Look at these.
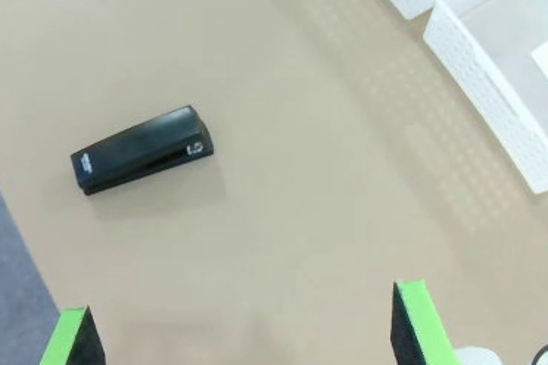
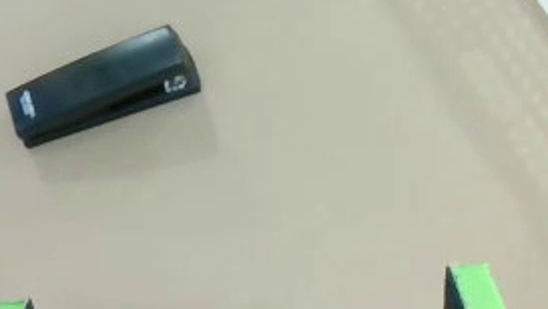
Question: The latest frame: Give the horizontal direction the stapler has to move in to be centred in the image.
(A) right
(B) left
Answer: (A)

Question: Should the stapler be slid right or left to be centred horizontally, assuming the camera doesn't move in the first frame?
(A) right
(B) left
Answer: (A)

